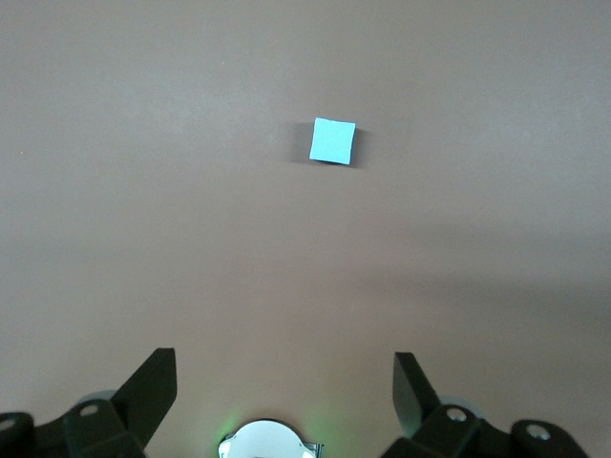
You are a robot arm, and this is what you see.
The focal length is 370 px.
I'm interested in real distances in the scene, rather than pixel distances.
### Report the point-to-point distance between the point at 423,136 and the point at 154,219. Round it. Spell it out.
Forty-seven centimetres.

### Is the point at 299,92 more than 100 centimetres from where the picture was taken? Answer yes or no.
No.

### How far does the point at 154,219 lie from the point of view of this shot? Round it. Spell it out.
Sixty-four centimetres.

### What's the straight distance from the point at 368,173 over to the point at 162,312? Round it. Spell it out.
Forty-four centimetres.

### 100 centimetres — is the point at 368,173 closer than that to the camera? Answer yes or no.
Yes.

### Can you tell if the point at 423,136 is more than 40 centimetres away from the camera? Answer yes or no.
Yes.

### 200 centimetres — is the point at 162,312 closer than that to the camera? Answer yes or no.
Yes.

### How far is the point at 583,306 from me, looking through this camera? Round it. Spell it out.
Sixty-two centimetres.

